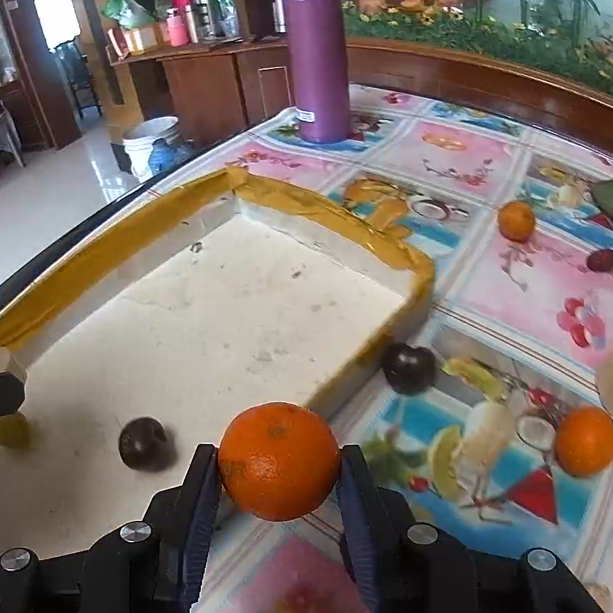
### Before I do anything, I need to know how wide the orange is.
A) 17 mm
B) 33 mm
B

### I'd like the distance from the camera to the green fruit.
A) 206 mm
B) 102 mm
A

### Order the plum and the purple bottle by distance to the camera: which is closest?
A) the purple bottle
B) the plum
B

